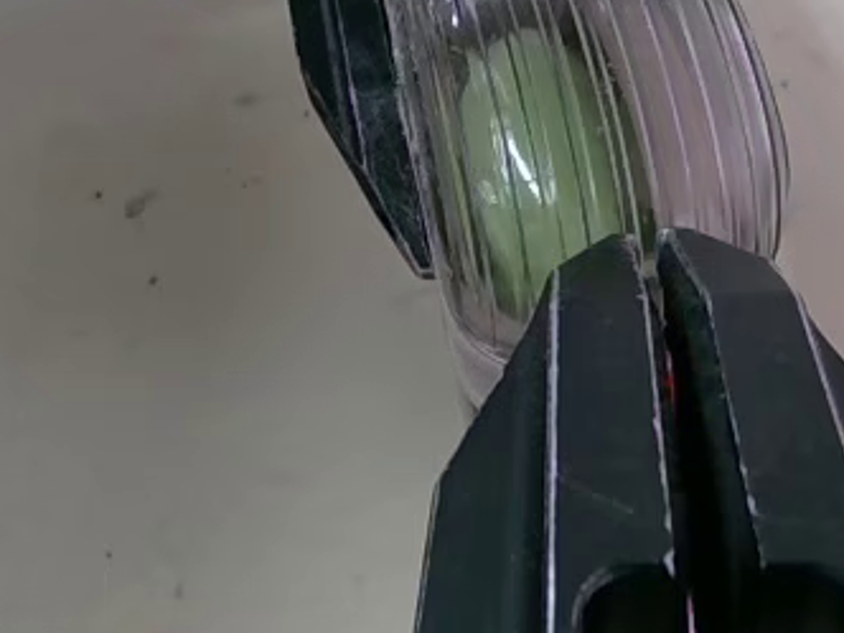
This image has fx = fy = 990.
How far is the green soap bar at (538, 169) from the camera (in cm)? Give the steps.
Physical size ~ 1.8 cm
Edge pixels: (468, 189), (608, 151)
Size in the image = sqrt((608 - 468)**2 + (189 - 151)**2) = 145 px
Depth = focal length * physical size / size in the image = 990 * 1.8 / 145 = 12.3 cm
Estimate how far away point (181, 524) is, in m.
0.191
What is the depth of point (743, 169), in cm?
12.3
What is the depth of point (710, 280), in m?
0.080
